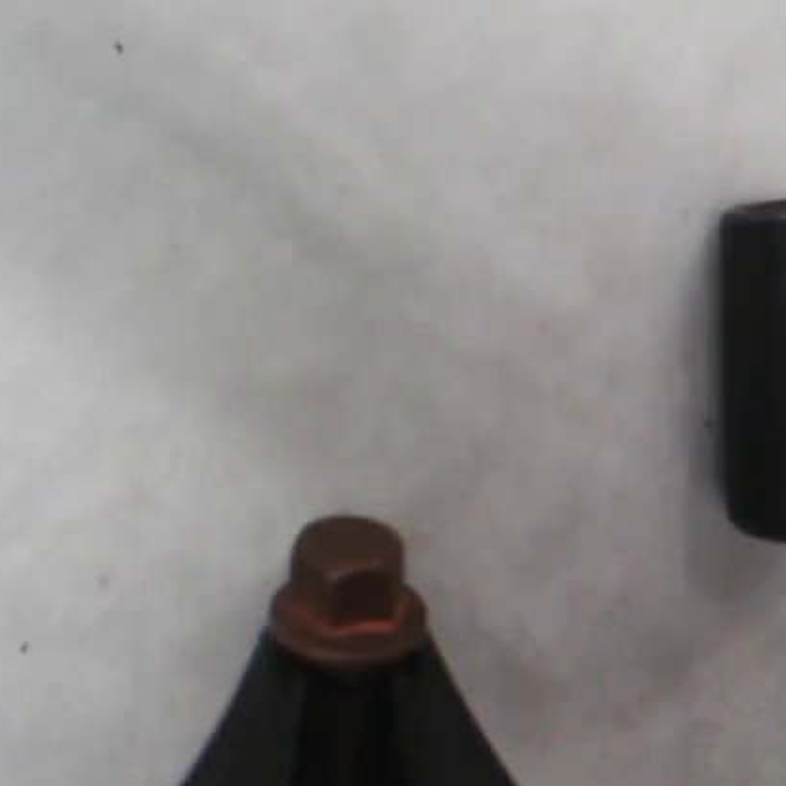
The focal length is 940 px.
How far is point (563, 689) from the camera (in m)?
0.13
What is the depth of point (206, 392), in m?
0.11
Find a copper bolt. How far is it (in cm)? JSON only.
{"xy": [348, 611], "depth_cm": 10.0}
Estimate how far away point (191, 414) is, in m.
0.11
